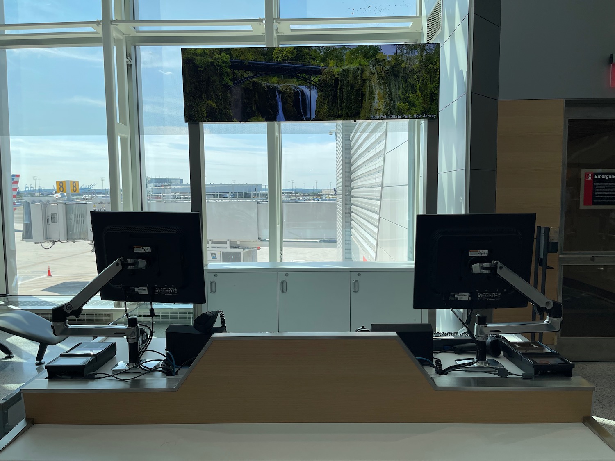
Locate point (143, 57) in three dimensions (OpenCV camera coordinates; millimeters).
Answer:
(-1891, -1997, 4547)

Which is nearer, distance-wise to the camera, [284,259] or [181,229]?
[181,229]

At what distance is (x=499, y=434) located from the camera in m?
1.35

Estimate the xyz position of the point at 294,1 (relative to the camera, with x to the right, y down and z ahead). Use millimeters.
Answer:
(-146, -2511, 4309)

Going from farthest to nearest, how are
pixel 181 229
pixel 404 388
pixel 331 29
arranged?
pixel 331 29 → pixel 181 229 → pixel 404 388

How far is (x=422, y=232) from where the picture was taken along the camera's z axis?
163cm

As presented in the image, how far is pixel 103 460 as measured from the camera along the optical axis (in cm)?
124

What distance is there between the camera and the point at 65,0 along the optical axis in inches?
174

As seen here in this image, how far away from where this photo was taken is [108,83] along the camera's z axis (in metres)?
4.25

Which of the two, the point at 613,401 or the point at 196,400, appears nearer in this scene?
the point at 196,400

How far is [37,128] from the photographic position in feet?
15.2

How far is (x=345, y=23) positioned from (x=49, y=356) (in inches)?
175

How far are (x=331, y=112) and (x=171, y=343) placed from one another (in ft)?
8.29

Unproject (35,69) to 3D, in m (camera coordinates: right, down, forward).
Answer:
(-3.15, -1.87, 4.56)

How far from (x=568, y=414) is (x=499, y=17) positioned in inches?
121

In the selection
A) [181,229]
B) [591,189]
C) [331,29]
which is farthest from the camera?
[331,29]

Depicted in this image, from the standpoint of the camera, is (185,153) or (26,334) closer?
(26,334)

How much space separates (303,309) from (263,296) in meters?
0.40

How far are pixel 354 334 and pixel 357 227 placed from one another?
11.3ft

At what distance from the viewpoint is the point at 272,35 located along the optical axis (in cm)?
424

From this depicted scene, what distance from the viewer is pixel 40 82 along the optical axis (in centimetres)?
457

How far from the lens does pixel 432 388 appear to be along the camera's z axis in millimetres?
1400

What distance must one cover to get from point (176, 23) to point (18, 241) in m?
3.23
